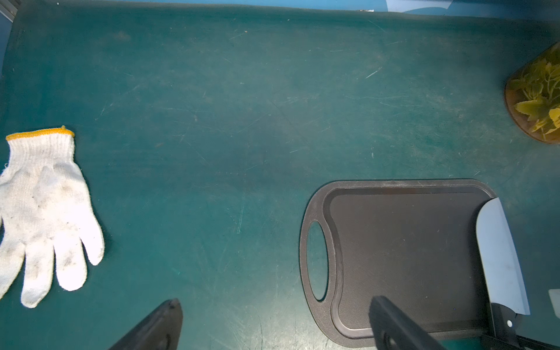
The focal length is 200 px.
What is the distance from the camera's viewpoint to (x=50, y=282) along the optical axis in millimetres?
235

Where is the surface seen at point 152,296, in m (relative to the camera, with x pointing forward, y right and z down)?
(0.243, -0.155, 0.129)

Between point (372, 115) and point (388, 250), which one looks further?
point (372, 115)

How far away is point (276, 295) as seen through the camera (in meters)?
0.25

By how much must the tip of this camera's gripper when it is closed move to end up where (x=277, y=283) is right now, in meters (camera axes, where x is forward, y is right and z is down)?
(0.161, 0.000, 0.070)

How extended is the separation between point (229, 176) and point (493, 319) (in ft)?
1.28

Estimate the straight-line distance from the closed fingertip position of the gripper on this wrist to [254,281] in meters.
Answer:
0.17

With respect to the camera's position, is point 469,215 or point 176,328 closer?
point 176,328

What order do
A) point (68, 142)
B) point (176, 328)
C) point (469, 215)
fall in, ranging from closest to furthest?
point (176, 328)
point (68, 142)
point (469, 215)

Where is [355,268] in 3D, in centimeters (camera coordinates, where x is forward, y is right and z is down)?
(26.6, 10.7, 10.6)

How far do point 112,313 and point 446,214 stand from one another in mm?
466

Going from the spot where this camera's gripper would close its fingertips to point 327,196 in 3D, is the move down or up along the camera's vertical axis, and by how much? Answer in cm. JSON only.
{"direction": "up", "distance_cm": 3.5}

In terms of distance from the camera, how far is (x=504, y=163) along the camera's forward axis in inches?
12.46

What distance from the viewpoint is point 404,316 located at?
2.99 inches

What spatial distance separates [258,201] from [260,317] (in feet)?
0.45

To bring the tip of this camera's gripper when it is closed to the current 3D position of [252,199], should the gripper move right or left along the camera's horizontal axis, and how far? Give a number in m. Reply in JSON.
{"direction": "left", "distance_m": 0.035}

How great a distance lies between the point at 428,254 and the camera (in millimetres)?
278

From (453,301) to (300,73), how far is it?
0.38 metres

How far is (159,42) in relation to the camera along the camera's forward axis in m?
0.31

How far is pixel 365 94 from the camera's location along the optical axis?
321 millimetres

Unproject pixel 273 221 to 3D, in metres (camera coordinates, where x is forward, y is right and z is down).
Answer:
(0.271, -0.005, 0.047)

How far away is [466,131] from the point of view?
322 millimetres

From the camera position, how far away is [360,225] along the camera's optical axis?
278mm

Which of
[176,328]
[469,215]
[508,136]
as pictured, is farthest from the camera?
[508,136]

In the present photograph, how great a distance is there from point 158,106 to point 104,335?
28.4 cm

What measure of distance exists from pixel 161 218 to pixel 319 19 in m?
0.40

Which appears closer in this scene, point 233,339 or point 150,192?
point 233,339
